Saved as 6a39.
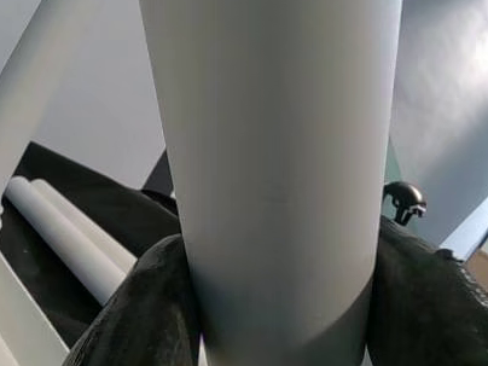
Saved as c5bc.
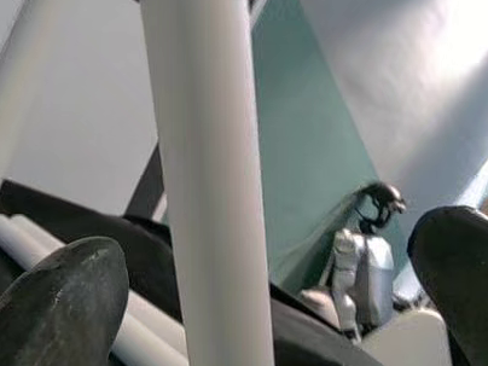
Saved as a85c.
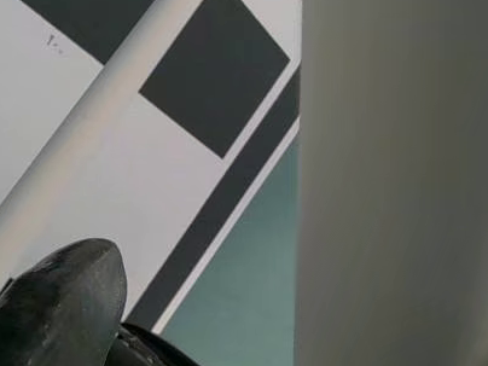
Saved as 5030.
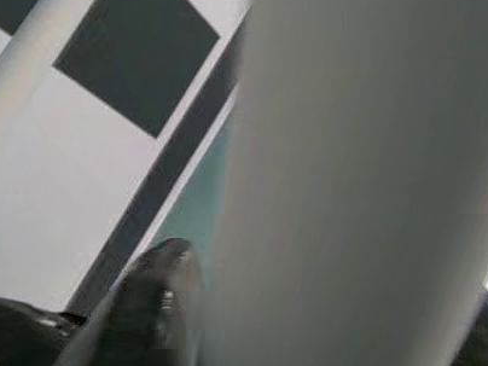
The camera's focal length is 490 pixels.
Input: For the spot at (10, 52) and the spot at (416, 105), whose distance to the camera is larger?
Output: Given the spot at (10, 52) and the spot at (416, 105), the farther one from the lens is the spot at (10, 52).
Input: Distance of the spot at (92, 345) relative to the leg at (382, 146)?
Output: Measured in 3D, the distance from the leg at (382, 146) to the spot at (92, 345) is 43 millimetres.
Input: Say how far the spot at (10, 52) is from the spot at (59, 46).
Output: Between the spot at (10, 52) and the spot at (59, 46), the distance is 30 millimetres.
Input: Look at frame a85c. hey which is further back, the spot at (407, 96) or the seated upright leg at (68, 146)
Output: Seen from the camera, of the spot at (407, 96) and the seated upright leg at (68, 146) the further one is the seated upright leg at (68, 146).
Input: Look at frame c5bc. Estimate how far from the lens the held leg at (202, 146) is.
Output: The camera depth at the held leg at (202, 146) is 156 millimetres.
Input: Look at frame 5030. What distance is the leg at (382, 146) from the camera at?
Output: The leg at (382, 146) sits 57 millimetres from the camera.
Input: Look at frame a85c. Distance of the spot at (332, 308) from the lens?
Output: The spot at (332, 308) has a depth from the camera of 76 millimetres.
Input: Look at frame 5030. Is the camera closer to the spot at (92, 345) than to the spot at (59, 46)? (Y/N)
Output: Y
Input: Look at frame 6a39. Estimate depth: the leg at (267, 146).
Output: The camera sees the leg at (267, 146) at a depth of 66 millimetres.
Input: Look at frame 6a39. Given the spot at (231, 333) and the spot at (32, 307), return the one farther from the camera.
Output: Depth comparison of the spot at (231, 333) and the spot at (32, 307): the farther is the spot at (32, 307).
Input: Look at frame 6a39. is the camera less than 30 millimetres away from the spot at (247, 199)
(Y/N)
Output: N
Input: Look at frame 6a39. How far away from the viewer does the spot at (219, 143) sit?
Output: The camera sees the spot at (219, 143) at a depth of 68 millimetres.
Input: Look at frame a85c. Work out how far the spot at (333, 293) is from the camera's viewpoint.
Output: In camera coordinates, the spot at (333, 293) has a depth of 75 millimetres.
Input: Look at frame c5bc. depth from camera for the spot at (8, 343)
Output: The camera is separated from the spot at (8, 343) by 60 millimetres.
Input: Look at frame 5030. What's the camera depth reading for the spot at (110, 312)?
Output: As far as I can tell, the spot at (110, 312) is 67 millimetres from the camera.
